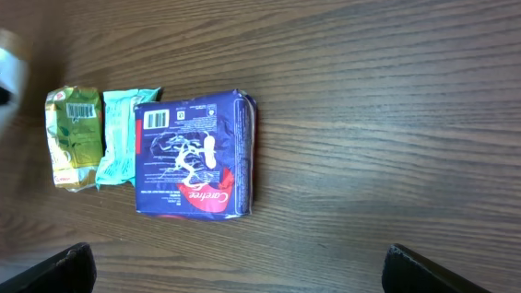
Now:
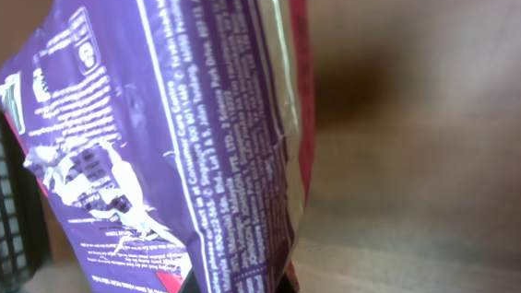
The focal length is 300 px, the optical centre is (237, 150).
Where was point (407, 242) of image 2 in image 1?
[361, 205]
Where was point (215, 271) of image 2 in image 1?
moved
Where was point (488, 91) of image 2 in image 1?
[408, 119]
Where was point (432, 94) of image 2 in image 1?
[381, 117]
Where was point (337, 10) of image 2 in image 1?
[332, 62]
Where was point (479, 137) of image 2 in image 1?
[403, 143]
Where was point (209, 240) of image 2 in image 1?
moved
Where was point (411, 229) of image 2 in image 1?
[365, 197]
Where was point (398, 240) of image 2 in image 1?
[356, 204]
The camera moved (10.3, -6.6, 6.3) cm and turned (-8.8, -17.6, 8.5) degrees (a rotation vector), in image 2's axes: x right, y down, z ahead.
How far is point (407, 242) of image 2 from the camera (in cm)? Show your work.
Match in image 1: (361, 205)
Lens distortion: small
With the camera's turn undone = (361, 205) rotated by (8.8, 17.6, -8.5) degrees = (491, 134)
Parallax in y = 134 − 242 = -108 px
Pixels from centre = 134 − 150 = -16 px
Depth = (focal length × move down − pixels from centre × move ahead) ÷ parallax = (300 × (-6.6) − (-16) × 6.3) ÷ (-108) = (-1980 − (-100.8)) ÷ (-108) = -1879.2 ÷ (-108) = 17.4 cm
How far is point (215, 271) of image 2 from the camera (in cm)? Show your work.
Match in image 1: it moved, so can't triangulate
Estimated depth ≈ 6.3 cm
